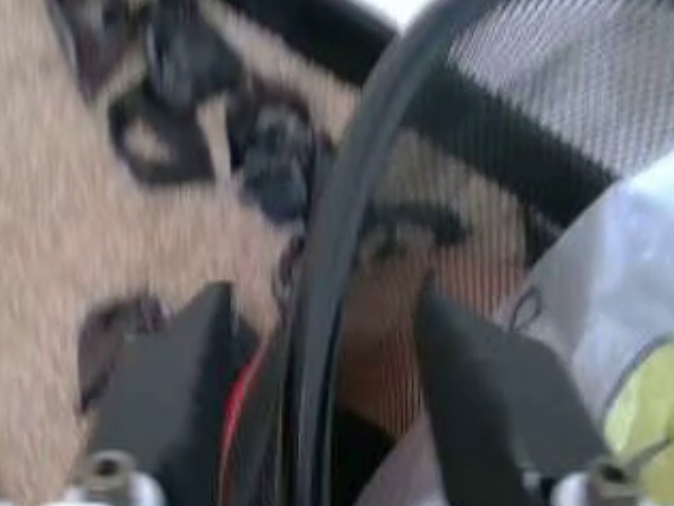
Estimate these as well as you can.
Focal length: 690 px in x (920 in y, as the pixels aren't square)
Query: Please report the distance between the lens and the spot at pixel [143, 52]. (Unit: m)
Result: 0.428 m
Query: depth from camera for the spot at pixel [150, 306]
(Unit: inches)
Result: 14.9 in
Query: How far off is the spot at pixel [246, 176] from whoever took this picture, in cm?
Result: 43.3 cm
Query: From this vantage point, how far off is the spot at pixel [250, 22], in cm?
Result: 46.9 cm
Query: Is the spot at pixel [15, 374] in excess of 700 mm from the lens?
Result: no
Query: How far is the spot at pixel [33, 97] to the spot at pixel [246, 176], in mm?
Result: 129 mm
